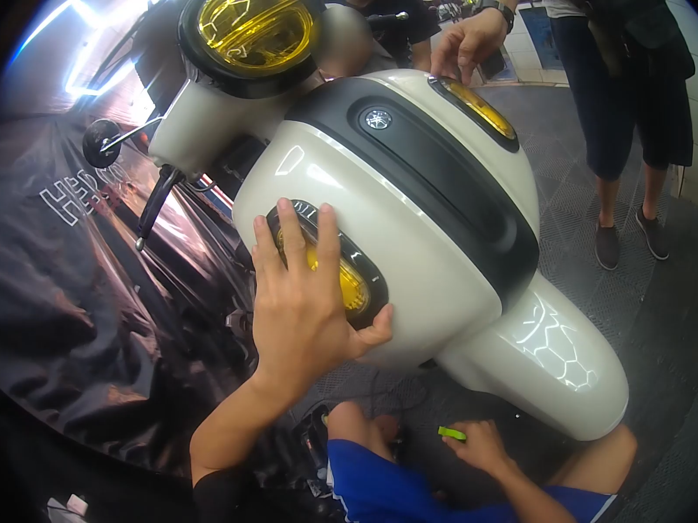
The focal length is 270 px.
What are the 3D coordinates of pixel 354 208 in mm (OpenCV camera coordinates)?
(5, -49, 244)

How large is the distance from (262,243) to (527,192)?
0.306m

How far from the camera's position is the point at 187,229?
1.845m

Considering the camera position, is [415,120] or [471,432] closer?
[415,120]

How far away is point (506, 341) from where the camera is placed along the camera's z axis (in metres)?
0.304

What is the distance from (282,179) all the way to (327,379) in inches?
43.74

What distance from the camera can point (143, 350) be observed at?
0.633m

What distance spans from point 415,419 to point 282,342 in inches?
32.18

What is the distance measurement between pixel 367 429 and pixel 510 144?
25.58 inches

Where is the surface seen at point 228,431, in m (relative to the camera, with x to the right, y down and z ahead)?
(-0.137, 0.185, 0.230)

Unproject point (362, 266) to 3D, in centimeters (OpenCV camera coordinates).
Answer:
(1.4, 0.5, 27.1)

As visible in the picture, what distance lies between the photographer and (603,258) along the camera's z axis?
2.173 feet

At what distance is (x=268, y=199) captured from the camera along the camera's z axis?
0.271m

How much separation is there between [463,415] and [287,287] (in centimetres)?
81.1

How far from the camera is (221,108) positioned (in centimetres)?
25.9

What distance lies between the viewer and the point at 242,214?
29.9 centimetres

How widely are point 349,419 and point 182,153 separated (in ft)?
2.115

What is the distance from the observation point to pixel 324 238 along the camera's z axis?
8.81 inches

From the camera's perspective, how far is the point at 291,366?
219 mm
